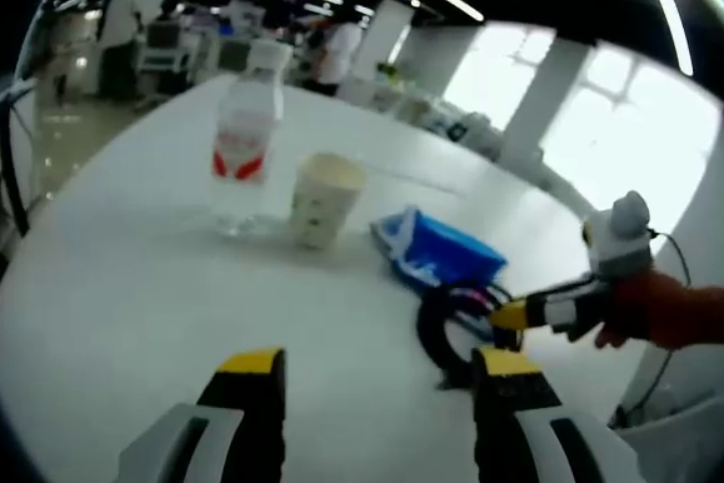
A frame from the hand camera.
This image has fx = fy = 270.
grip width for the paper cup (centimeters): 5.3
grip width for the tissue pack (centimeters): 7.9
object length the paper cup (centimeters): 9.8
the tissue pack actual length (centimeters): 15.1
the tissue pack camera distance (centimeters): 28.8
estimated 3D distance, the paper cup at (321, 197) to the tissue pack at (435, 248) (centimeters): 13.8
